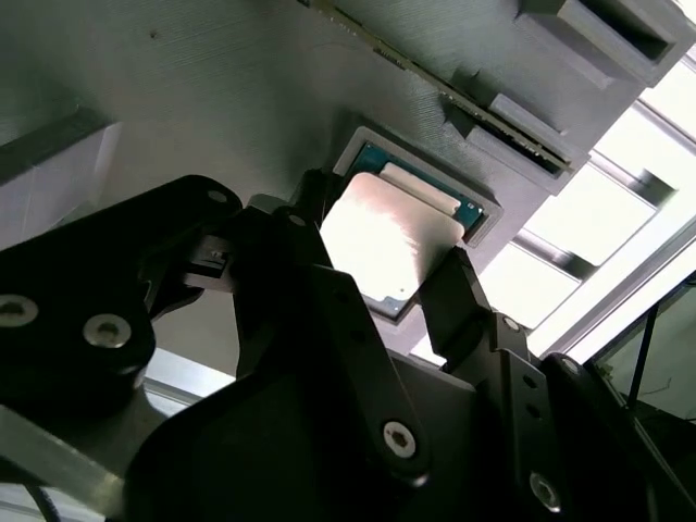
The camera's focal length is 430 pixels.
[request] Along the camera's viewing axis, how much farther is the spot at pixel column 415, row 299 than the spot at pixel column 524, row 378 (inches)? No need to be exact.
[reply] roughly 3 inches
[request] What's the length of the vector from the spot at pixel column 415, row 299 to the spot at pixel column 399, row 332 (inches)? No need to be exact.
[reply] roughly 1 inch
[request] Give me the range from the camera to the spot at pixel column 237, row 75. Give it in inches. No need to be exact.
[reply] roughly 5 inches
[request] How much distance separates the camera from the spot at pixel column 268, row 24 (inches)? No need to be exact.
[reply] roughly 5 inches
